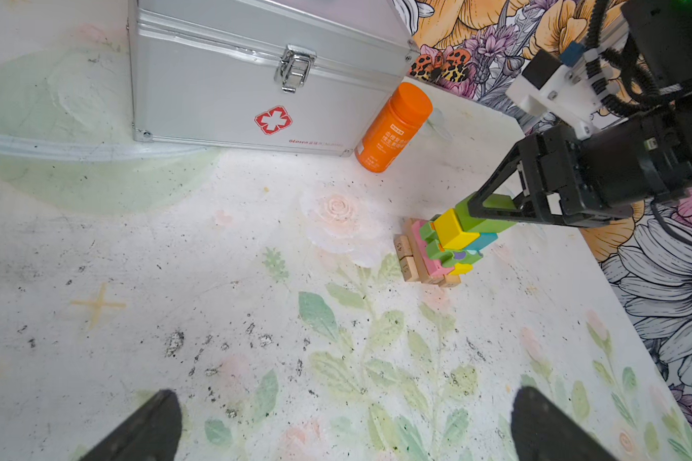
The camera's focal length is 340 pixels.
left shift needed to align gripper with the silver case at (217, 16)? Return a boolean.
true
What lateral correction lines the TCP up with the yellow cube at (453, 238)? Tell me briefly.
Around 0.112 m to the right.
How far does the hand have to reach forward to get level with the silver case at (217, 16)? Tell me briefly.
Approx. 0.232 m.
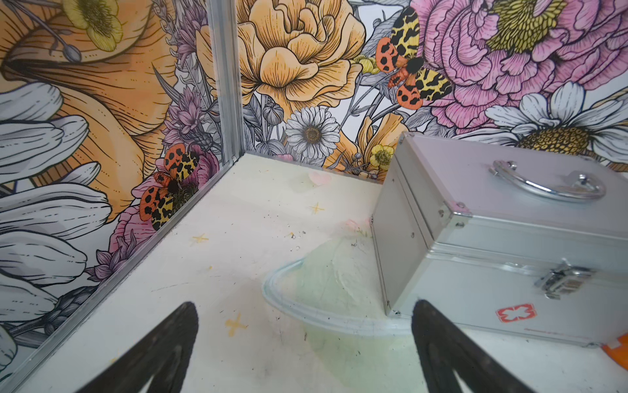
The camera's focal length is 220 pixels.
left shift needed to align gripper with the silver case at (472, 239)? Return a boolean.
false
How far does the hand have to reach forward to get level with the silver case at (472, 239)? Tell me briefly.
Approx. 0.085 m.
